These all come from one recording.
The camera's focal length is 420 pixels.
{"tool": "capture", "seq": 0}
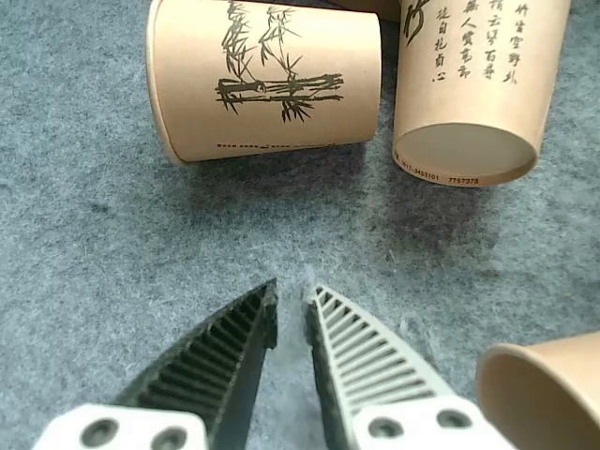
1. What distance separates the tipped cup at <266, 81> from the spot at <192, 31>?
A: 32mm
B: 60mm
A
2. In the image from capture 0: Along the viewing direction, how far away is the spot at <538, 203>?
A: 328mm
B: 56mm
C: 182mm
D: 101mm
C
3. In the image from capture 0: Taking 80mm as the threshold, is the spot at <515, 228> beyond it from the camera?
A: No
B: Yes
B
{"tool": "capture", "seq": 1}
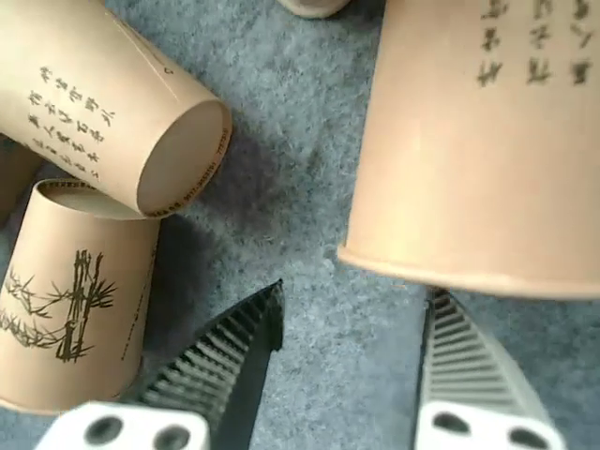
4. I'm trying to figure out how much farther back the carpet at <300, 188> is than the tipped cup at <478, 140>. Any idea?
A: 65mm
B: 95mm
B
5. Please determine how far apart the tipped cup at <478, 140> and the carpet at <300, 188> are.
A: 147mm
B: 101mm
B
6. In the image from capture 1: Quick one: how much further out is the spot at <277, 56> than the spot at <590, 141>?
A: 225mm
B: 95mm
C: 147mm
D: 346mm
B
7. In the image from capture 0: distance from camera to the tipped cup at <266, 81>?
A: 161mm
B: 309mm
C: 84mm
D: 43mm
A
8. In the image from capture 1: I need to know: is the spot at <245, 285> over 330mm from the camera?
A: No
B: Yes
A
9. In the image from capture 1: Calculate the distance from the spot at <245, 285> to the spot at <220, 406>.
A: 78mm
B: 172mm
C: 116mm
C
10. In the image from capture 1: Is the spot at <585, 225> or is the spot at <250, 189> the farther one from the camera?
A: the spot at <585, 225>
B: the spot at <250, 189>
B
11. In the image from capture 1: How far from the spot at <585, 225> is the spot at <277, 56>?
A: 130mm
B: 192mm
A
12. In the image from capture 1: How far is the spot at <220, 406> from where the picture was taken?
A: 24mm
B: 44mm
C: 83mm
C
